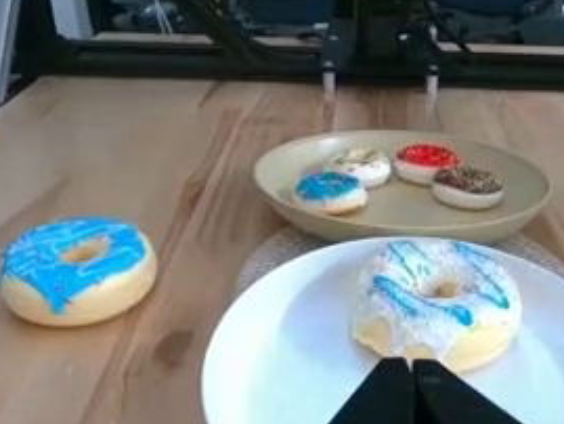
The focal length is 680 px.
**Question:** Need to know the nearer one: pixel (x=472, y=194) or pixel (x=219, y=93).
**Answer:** Pixel (x=472, y=194)

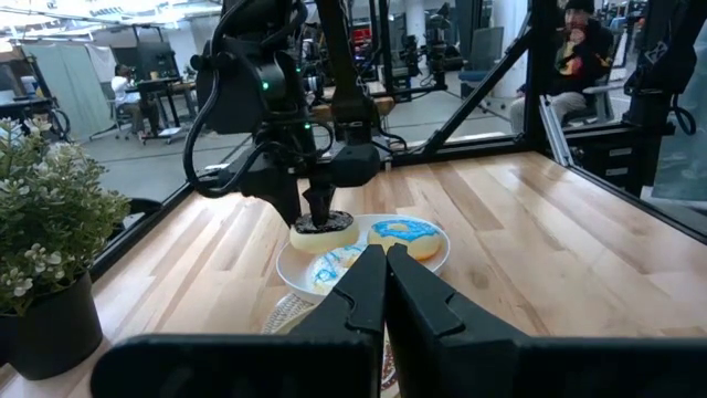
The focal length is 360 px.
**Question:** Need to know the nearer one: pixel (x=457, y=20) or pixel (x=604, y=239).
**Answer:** Pixel (x=604, y=239)

